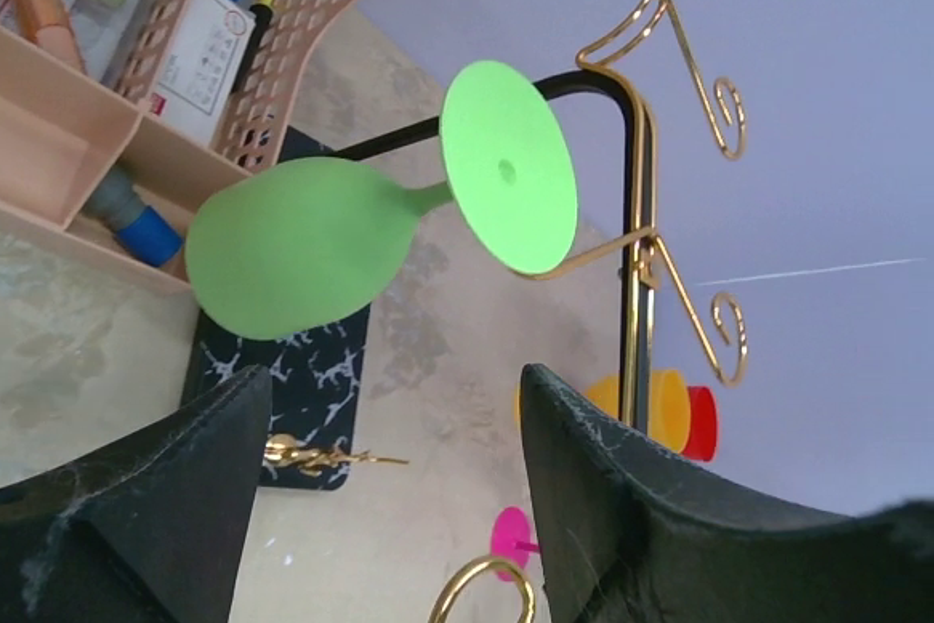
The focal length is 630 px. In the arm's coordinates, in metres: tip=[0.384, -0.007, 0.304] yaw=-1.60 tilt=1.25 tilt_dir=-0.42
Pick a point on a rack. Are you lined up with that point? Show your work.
Rack: at (16, 135)
Spot straight below the gripper: (9, 403)
Gap right in the image ≈ -0.024 m
Gap up in the image ≈ 0.139 m
Image right, in the arm's axes = (cos(yaw), sin(yaw)) = (cos(-1.60), sin(-1.60)) = (-0.029, -1.000)
Image up, in the arm's axes = (-sin(yaw), cos(yaw)) = (1.000, -0.029)
Move = gap right × image right + gap up × image up = -0.024 × (-0.029, -1.000) + 0.139 × (1.000, -0.029) = (0.140, 0.020) m
Goal = tip + move = (0.384, -0.007) + (0.140, 0.020) = (0.524, 0.013) m
Distance to move = √(0.140² + 0.020²) = 0.141 m
Lined up (within 0.02 m)? 0.141 ≥ 0.02, so no
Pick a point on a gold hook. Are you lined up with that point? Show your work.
Gold hook: at (483, 564)
Spot straight below the gripper: (9, 403)
Gap right in the image ≈ 0.056 m
Gap up in the image ≈ -0.052 m
Image right, in the arm's axes = (cos(yaw), sin(yaw)) = (cos(-1.60), sin(-1.60)) = (-0.029, -1.000)
Image up, in the arm's axes = (-sin(yaw), cos(yaw)) = (1.000, -0.029)
Move = gap right × image right + gap up × image up = 0.056 × (-0.029, -1.000) + (-0.052) × (1.000, -0.029) = (-0.054, -0.054) m
Goal = tip + move = (0.384, -0.007) + (-0.054, -0.054) = (0.330, -0.061) m
Distance to move = √((-0.054)² + (-0.054)²) = 0.076 m
Lined up (within 0.02 m)? 0.076 ≥ 0.02, so no
